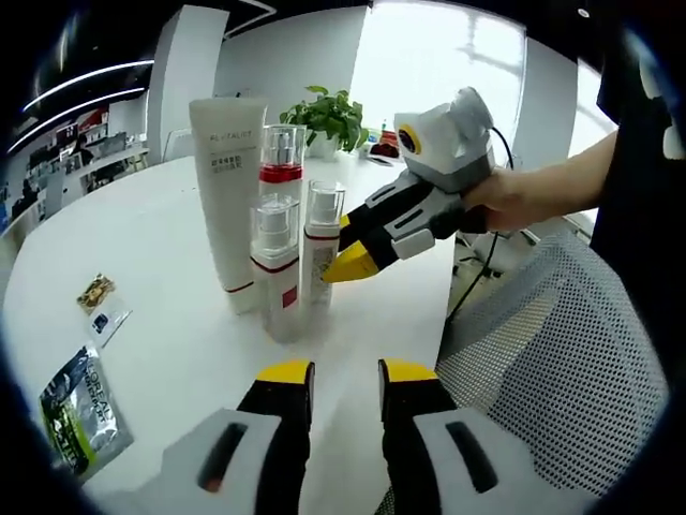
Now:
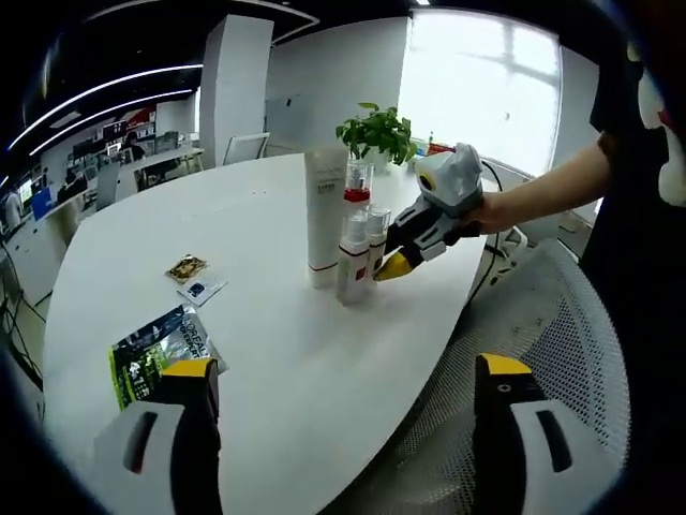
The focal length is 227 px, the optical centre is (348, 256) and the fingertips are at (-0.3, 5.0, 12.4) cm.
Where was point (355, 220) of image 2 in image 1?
[269, 212]
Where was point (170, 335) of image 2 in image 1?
[78, 388]
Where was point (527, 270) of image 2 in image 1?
[532, 272]
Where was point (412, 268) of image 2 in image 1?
[379, 269]
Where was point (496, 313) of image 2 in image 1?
[492, 328]
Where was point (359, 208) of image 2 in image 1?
[276, 192]
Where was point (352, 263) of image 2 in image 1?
[271, 283]
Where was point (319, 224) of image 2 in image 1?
[218, 222]
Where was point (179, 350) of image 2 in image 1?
[86, 409]
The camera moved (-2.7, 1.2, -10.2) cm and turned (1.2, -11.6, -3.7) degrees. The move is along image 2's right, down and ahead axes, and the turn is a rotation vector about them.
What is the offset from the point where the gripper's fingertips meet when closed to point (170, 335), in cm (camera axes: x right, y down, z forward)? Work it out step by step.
Match in image 1: (78, 388)
Lens distortion: too large to triangulate
Estimated depth ≈ 20.3 cm
Right of the camera ≈ -21.8 cm
Down from the camera ≈ 9.7 cm
Offset = (right, down, depth) - fingertips = (-21.8, 9.7, 20.3) - (-0.3, 5.0, 12.4) = (-21.5, 4.7, 7.9) cm
Between the fingers? no
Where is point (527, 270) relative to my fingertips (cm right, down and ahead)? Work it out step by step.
Match in image 1: (532, 272)
Lens distortion: significant, but it mostly cancels in the depth
Without the rotation = (532, 272) rotated by (-1.2, 11.6, 3.7) degrees = (623, 297)
Parallax in x = 623 - 527 = 96 px
Pixels from centre = 623 - 348 = 275 px
Depth = (focal length · move right - pixels from centre · move ahead) / parallax = (227 · (-2.7) - 275 · (-10.2)) / 96 = (-612.9 - (-2805)) / 96 = 2192.1 / 96 = 22.8 cm
Right of the camera ≈ 23.5 cm
Down from the camera ≈ 1.8 cm
Offset = (right, down, depth) - fingertips = (23.5, 1.8, 22.8) - (-0.3, 5.0, 12.4) = (23.8, -3.2, 10.4) cm
Between the fingers? no
